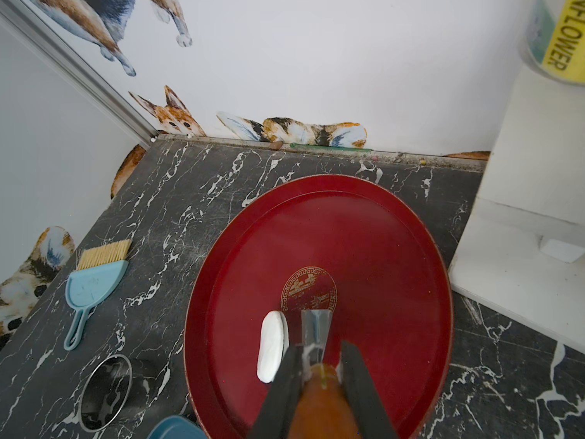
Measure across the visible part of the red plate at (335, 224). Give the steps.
Actual span ≈ 31.0 cm
Edge pixels: (189, 307), (452, 306)
Span in the image = sqrt((452 - 189)^2 + (307 - 306)^2) = 263 px
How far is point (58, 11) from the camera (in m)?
0.434
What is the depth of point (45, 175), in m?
0.514
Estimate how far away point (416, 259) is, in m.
0.291
